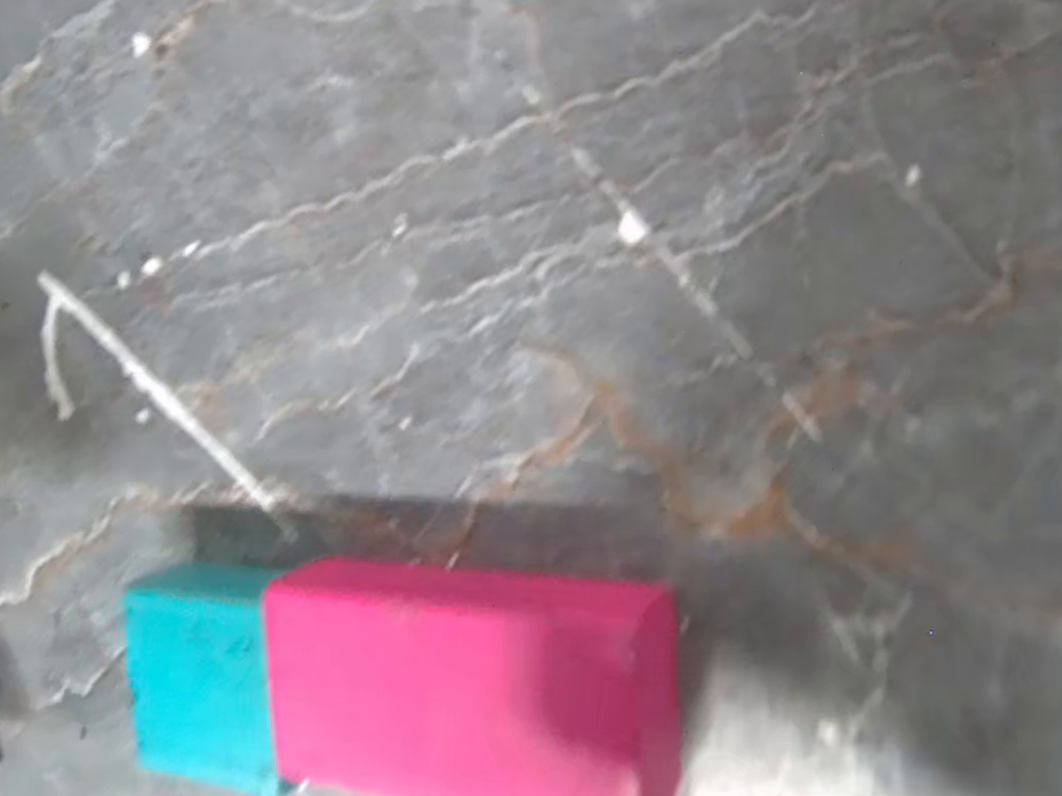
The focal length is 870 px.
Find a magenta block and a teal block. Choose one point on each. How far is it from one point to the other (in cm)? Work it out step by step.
Magenta block: pixel (469, 692), depth: about 11.7 cm
Teal block: pixel (192, 605), depth: about 13.4 cm
Offset across the image: about 4.7 cm
Depth offset = 13.4 - 11.7 = 1.7 cm
Straight-line distance = sqrt(offset across the image^2 + depth offset^2) = sqrt(4.7^2 + 1.7^2) = 5.0 cm
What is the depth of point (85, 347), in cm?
15.7
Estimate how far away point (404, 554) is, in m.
0.14
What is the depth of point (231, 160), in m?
0.14
